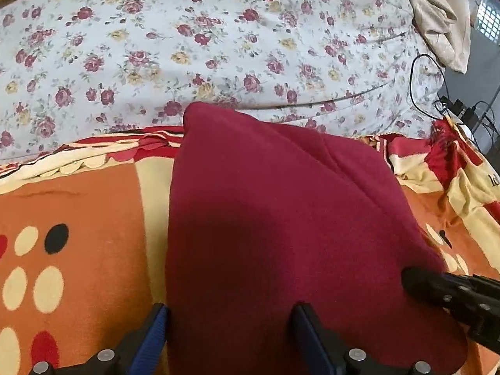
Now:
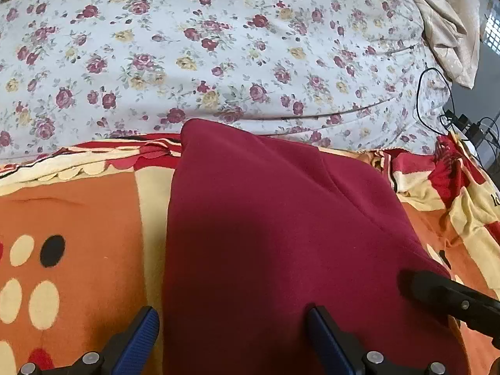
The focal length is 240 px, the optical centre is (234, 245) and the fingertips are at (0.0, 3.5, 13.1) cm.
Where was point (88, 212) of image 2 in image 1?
[91, 202]
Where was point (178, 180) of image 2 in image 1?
[179, 165]
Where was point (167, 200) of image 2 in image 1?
[168, 189]
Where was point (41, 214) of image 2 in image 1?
[44, 206]
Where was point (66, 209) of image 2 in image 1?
[69, 199]
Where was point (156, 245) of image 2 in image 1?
[158, 232]
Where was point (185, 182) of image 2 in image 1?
[187, 167]
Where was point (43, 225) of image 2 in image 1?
[46, 216]
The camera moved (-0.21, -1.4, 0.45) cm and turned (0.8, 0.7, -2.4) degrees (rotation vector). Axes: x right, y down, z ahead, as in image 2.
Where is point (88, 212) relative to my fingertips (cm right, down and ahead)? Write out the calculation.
In image 1: (91, 202)
Lens distortion: too large to triangulate
Estimated depth ≈ 19.1 cm
Right of the camera ≈ -13.5 cm
Down from the camera ≈ -3.0 cm
From the fingertips = (right, down, depth) - fingertips = (-13.5, -3.0, 19.1) - (0.0, 3.5, 13.1) = (-13.5, -6.5, 6.0) cm
Would the fingertips close on that exact spot? no
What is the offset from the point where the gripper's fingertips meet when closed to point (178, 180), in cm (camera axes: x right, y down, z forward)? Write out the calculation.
In image 1: (179, 165)
Lens distortion: too large to triangulate
Estimated depth ≈ 16.0 cm
Right of the camera ≈ -3.9 cm
Down from the camera ≈ -4.6 cm
From the fingertips = (right, down, depth) - fingertips = (-3.9, -4.6, 16.0) - (0.0, 3.5, 13.1) = (-3.9, -8.1, 2.9) cm
Would the fingertips close on that exact spot? no
